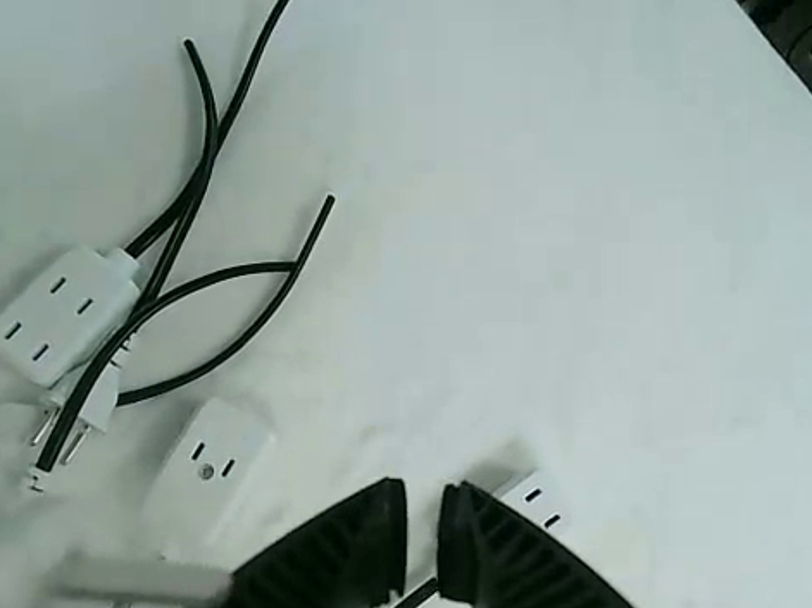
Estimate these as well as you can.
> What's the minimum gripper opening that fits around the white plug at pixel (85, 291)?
3 cm
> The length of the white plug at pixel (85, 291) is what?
Around 6 cm, longest side.
